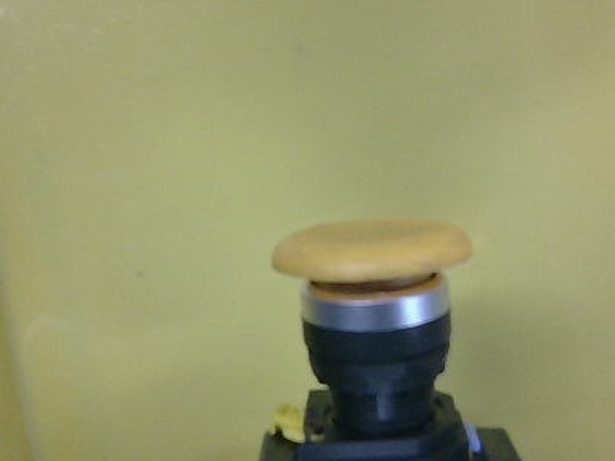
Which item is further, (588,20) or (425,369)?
(588,20)

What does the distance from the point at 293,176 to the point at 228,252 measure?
3.1 centimetres

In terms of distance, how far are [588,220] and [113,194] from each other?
146mm

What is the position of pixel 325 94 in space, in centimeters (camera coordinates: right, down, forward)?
(0.6, -4.1, 21.1)

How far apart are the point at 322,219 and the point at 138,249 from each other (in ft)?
0.185

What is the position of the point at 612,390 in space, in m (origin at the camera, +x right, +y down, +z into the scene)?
(0.098, 0.051, 0.221)

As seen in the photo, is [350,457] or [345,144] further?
[345,144]

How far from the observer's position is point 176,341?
0.219 m

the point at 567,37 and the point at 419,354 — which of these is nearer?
the point at 419,354

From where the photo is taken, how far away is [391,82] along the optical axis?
0.690 feet

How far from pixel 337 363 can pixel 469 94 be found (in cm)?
10.7

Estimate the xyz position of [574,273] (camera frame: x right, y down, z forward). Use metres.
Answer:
(0.084, 0.014, 0.217)

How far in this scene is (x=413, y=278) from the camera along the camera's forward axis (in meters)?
0.140

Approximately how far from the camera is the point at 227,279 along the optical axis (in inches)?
8.54

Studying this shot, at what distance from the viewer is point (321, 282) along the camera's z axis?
0.145m

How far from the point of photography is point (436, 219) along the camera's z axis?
0.215m

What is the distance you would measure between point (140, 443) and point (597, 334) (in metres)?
0.147

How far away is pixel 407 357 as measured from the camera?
0.449ft

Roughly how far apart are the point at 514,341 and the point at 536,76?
0.272 ft

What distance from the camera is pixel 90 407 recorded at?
22.1cm

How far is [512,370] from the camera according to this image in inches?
8.68
